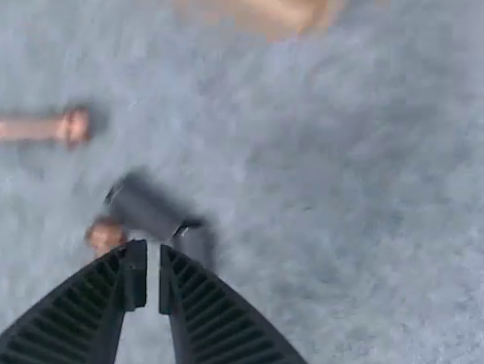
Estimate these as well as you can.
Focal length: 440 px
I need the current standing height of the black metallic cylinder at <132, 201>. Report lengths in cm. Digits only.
1.7

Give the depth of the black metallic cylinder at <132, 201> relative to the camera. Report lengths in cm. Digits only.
20.0

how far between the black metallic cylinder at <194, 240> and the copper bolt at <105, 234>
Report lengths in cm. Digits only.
4.2

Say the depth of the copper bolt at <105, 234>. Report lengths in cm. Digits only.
20.3

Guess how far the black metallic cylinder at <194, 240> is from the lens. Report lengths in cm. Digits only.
20.8

